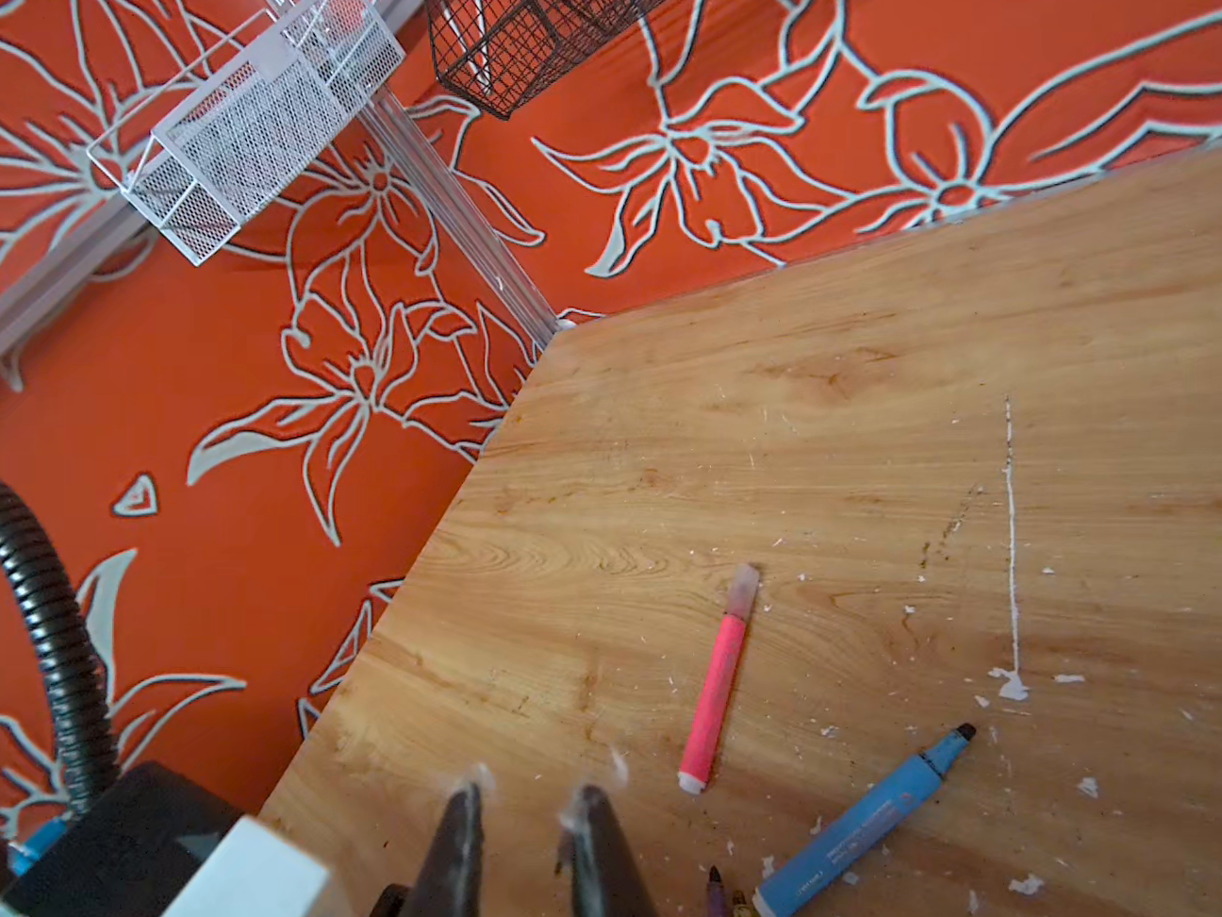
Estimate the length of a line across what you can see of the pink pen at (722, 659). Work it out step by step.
Actual span ≈ 13.6 cm
Edges: (690, 792), (746, 564)
Span in pixels = sqrt((746 - 690)^2 + (792 - 564)^2) = 235 px
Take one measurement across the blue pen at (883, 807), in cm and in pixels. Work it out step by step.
Actual span ≈ 12.3 cm
Edges: (760, 913), (975, 730)
Span in pixels = sqrt((975 - 760)^2 + (913 - 730)^2) = 282 px
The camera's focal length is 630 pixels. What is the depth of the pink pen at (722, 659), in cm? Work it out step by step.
Depth = focal length * actual span / span in pixels = 630 * 13.6 / 235 = 36.5 cm
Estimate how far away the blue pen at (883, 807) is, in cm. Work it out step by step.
Depth = focal length * actual span / span in pixels = 630 * 12.3 / 282 = 27.5 cm
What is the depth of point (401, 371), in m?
0.777
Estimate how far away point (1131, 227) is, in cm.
39.9
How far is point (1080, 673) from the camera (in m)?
0.276
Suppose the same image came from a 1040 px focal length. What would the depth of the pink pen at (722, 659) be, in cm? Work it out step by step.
Depth = focal length * actual span / span in pixels = 1040 * 13.6 / 235 = 60.2 cm
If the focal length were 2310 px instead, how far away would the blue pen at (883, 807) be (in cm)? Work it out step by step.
Depth = focal length * actual span / span in pixels = 2310 * 12.3 / 282 = 100.8 cm
